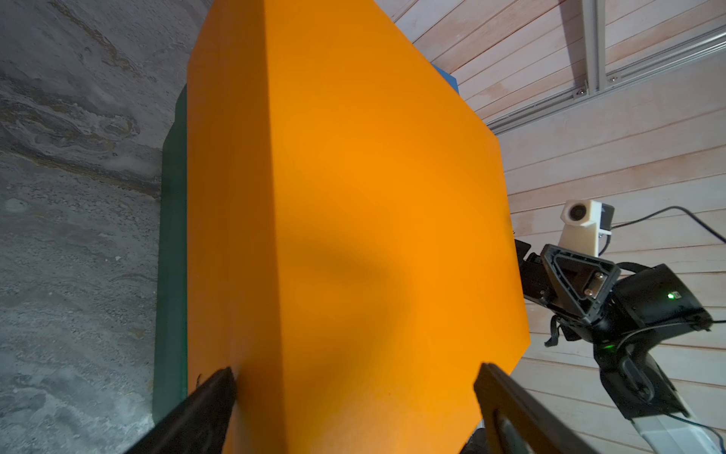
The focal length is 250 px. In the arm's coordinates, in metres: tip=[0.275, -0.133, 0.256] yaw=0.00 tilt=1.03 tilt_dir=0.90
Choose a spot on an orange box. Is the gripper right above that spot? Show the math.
Orange box: pixel (356, 300)
Spot straight below the gripper: (358, 375)
Gap right in the image ≈ -0.004 m
Gap up in the image ≈ 0.025 m
Image right, in the arm's axes = (cos(yaw), sin(yaw)) = (cos(0.00), sin(0.00)) = (1.000, 0.000)
Image up, in the arm's axes = (-sin(yaw), cos(yaw)) = (0.000, 1.000)
Move = gap right × image right + gap up × image up = -0.004 × (1.000, 0.000) + 0.025 × (0.000, 1.000) = (-0.004, 0.025) m
Target = tip + move = (0.275, -0.133) + (-0.004, 0.025) = (0.271, -0.108) m
Length of the move = √((-0.004)² + 0.025²) = 0.025 m
Lined up (within 0.02 m)? 0.025 ≥ 0.02, so no
